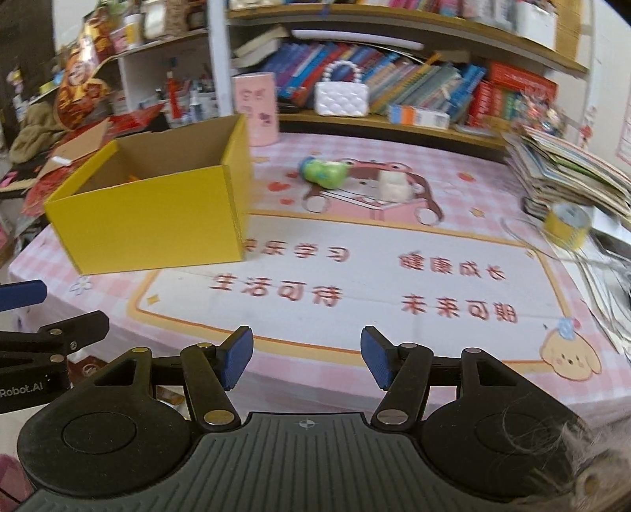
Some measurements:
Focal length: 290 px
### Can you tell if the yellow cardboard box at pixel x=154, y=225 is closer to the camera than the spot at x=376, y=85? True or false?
true

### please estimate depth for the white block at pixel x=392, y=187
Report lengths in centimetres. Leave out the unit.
39.9

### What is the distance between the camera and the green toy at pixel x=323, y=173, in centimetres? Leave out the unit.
42.1

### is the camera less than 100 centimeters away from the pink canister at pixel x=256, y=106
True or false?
true

